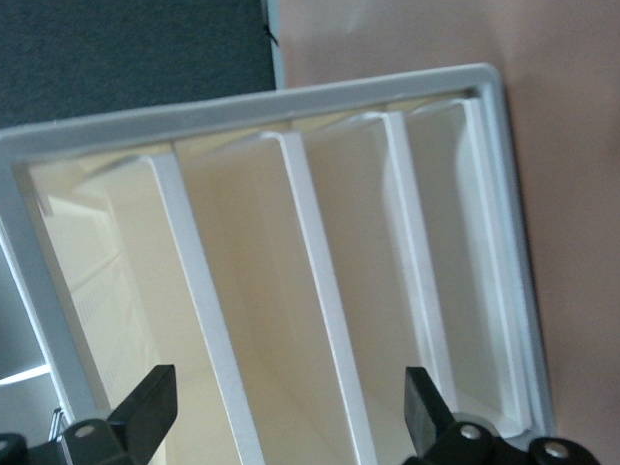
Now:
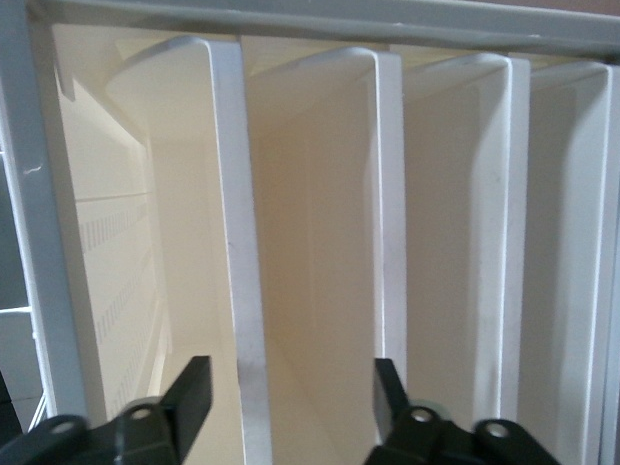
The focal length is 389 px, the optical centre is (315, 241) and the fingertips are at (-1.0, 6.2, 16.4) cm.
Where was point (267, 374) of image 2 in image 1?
[245, 393]
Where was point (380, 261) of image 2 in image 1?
[317, 287]
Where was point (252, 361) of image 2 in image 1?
[232, 385]
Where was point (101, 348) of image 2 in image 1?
[110, 396]
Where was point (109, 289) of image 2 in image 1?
[106, 348]
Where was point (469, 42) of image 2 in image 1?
[352, 107]
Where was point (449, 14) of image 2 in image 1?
[329, 94]
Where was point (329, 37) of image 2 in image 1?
[242, 129]
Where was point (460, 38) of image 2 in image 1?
[343, 107]
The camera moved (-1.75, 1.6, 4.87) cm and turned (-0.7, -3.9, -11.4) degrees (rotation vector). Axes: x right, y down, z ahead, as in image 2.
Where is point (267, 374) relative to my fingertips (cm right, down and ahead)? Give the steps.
In image 1: (245, 393)
Lens distortion: small
Without the rotation = (245, 393) rotated by (0.7, 3.9, 11.4) degrees = (245, 372)
Disparity in x = 245 - 267 = -22 px
Pixels from centre = 245 - 315 = -70 px
Depth = (focal length * move right - pixels from centre * move ahead) / disparity = (389 * (-1.75) - (-70) * 4.87) / (-22) = (-680.75 - (-340.9)) / (-22) = -339.85 / (-22) = 15.4 cm
Right of the camera = (x - centre x) * depth / focal length = (267 - 315) * 15.4 / 389 = -1.9 cm
Down from the camera = (y - centre y) * depth / focal length = (374 - 241) * 15.4 / 389 = 5.3 cm
From the fingertips = (right, down, depth) - fingertips = (-1.9, 5.3, 15.4) - (-1.0, 6.2, 16.4) = (-0.9, -0.9, -1.0) cm
If I closed now, would that point be between the fingertips? yes
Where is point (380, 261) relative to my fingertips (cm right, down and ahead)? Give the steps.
In image 1: (317, 287)
Lens distortion: small
Without the rotation = (317, 287) rotated by (0.7, 3.9, 11.4) degrees = (335, 284)
Disparity in x = 335 - 380 = -45 px
Pixels from centre = 335 - 315 = 20 px
Depth = (focal length * move right - pixels from centre * move ahead) / disparity = (389 * (-1.75) - 20 * 4.87) / (-45) = (-680.75 - 97.4) / (-45) = -778.15 / (-45) = 17.3 cm
Right of the camera = (x - centre x) * depth / focal length = (380 - 315) * 17.3 / 389 = 2.9 cm
Down from the camera = (y - centre y) * depth / focal length = (261 - 241) * 17.3 / 389 = 0.9 cm
From the fingertips = (right, down, depth) - fingertips = (2.9, 0.9, 17.3) - (-1.0, 6.2, 16.4) = (3.9, -5.3, 0.9) cm
If I closed now, would that point be between the fingertips? no
